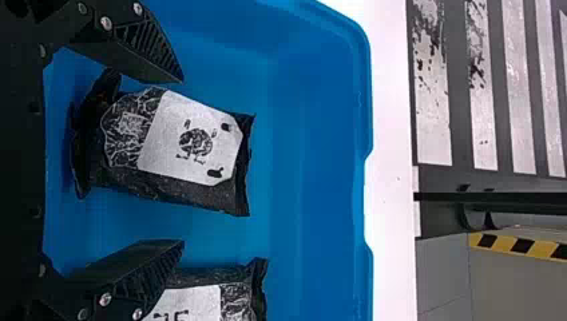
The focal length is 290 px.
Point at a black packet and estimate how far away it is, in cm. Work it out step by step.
Position in the image: (159, 149)
Endpoints: (75, 131), (250, 151)
Apparent size = √((250 − 75)² + (151 − 131)²) = 176 px
Real size ≈ 11.6 cm
Distance = focal length × real size / apparent size = 290 × 11.6 / 176 = 19.1 cm
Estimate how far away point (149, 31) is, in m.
0.135
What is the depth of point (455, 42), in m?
2.119
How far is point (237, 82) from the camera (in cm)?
26.9
